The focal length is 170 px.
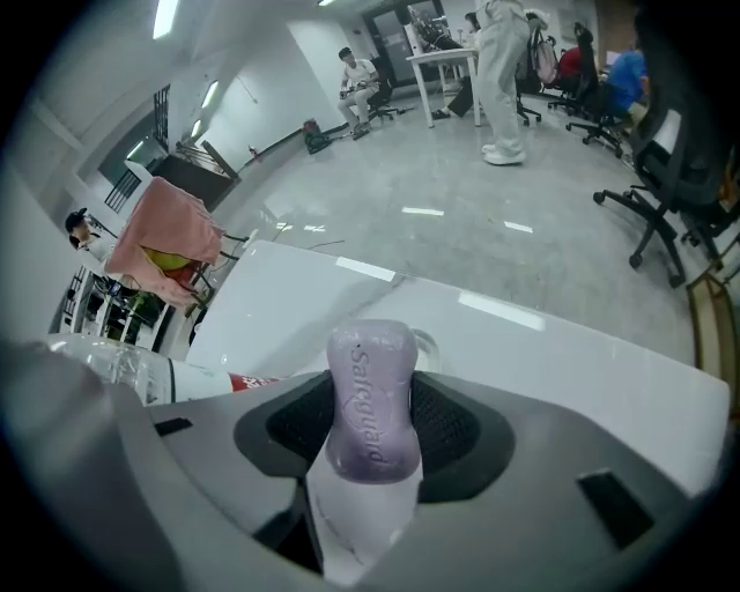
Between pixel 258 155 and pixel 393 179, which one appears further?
pixel 258 155

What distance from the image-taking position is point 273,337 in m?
0.207

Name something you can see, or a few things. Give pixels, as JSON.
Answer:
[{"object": "bottle", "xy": [127, 365]}]

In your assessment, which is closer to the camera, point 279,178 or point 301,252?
point 301,252

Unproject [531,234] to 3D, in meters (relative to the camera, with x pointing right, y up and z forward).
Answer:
(0.662, 0.238, 0.569)

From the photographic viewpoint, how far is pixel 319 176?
158.8 centimetres

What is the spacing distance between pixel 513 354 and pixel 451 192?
96.9 cm

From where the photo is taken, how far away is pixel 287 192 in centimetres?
172.3

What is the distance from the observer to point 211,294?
1298mm

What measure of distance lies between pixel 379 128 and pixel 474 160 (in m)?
1.736

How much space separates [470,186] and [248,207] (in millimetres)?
2879

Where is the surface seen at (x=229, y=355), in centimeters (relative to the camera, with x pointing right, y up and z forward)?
(-23.0, -10.4, 22.2)

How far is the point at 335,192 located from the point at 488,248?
3.784ft

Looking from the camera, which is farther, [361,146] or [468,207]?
[361,146]

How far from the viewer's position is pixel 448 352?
13.6cm

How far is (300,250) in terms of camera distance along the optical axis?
0.272 meters

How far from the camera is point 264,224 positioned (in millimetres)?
1508

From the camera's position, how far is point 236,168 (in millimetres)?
4387
